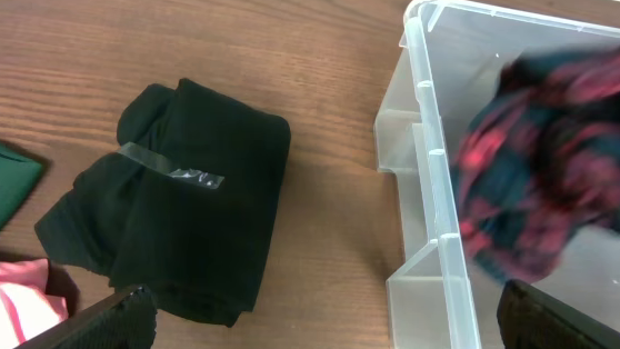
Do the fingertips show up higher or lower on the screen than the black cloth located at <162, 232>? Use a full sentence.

In the picture, the fingertips appear lower than the black cloth located at <162, 232>.

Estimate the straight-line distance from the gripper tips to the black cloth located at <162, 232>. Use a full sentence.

The separation between the fingertips and the black cloth located at <162, 232> measures 18.1 cm.

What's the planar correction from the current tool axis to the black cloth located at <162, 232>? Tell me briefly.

Move the gripper 10.5 cm left and 7.1 cm down.

